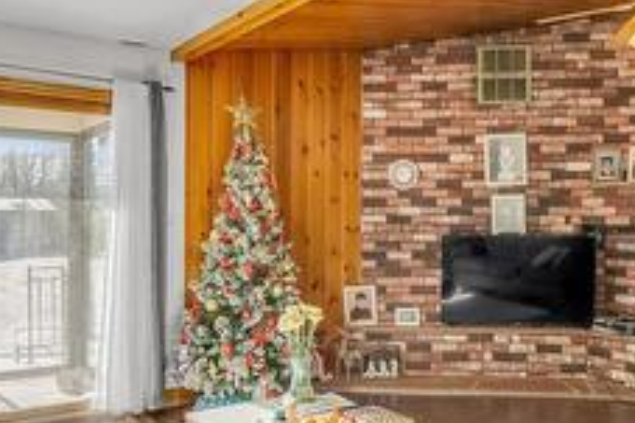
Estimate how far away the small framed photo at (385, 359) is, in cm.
554.3
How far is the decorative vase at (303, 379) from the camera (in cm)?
310.4
